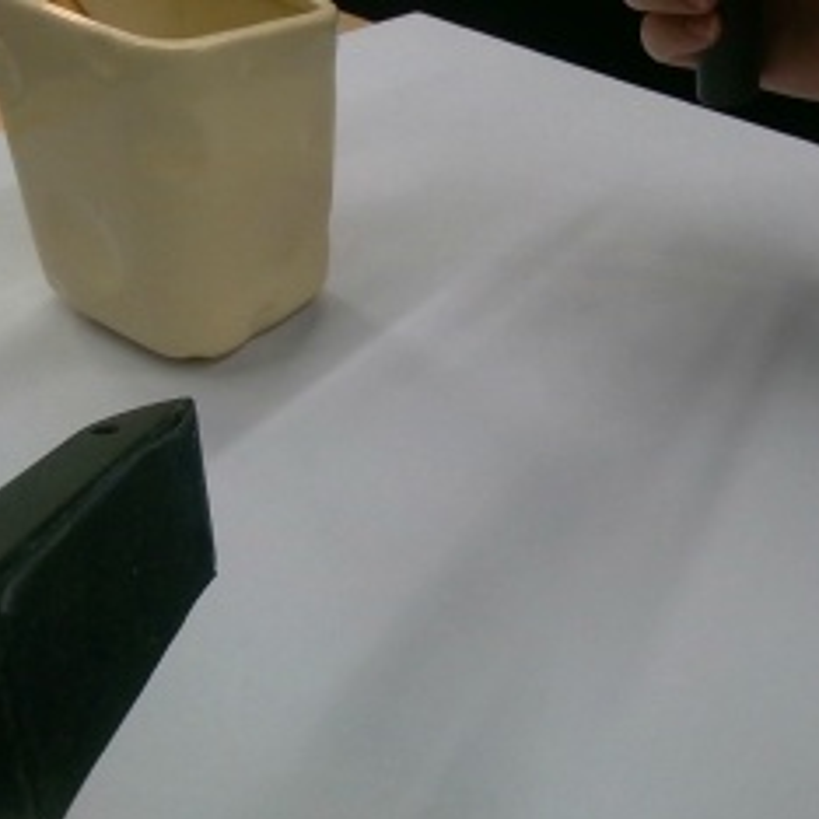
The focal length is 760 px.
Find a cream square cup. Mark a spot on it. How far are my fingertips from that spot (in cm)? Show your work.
Where the fingertips would meet: pixel (565, 433), depth ≈ 11.2 cm
Cream square cup: pixel (166, 96), depth ≈ 20.4 cm
Forward = object depth − fingertip depth = 20.4 − 11.2 = 9.2 cm
Right of the fingertips ≈ -9.9 cm
Down from the fingertips ≈ -8.9 cm
Distance = √(forward² + right² + down²) = √(9.2² + (-9.9)² + (-8.9)²) = 16.2 cm
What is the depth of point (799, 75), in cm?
30.2
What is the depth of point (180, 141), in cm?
21.3
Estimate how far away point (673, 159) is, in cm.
48.5
